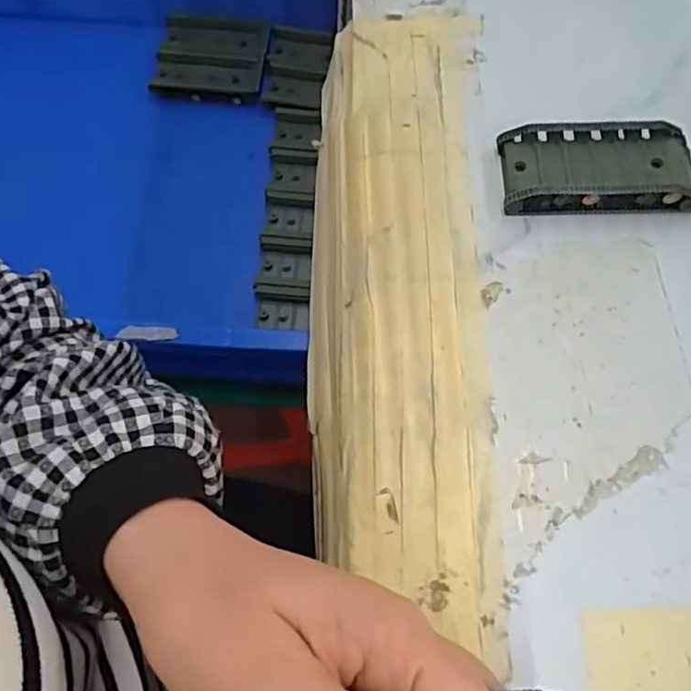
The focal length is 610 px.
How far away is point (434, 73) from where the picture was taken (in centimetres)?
33.6

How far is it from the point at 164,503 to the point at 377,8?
30.9cm

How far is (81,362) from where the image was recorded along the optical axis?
255mm

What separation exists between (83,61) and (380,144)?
44.2cm

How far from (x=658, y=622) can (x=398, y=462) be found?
0.113 meters

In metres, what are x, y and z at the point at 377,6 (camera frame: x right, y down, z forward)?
(0.019, -0.200, 0.363)

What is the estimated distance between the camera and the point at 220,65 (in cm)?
56.0

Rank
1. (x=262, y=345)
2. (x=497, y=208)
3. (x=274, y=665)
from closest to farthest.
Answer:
1. (x=274, y=665)
2. (x=497, y=208)
3. (x=262, y=345)

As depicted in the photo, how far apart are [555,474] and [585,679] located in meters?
0.075

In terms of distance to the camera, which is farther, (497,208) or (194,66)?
(194,66)

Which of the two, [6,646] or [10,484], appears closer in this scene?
[6,646]

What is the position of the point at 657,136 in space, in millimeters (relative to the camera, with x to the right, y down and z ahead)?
(154, -104, 302)

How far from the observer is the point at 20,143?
63.9cm

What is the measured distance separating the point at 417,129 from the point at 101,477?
8.81 inches

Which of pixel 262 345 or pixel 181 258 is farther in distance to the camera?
pixel 181 258

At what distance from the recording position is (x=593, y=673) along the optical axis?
0.221 meters

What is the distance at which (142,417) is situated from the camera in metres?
0.230

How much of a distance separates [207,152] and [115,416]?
1.217ft

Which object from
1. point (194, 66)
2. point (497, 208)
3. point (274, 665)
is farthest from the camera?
point (194, 66)

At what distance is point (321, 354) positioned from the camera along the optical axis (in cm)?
27.5

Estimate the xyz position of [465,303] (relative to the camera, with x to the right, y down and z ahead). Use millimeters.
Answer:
(55, -19, 279)

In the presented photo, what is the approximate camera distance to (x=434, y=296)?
27.5 centimetres

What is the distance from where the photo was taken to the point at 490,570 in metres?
0.235
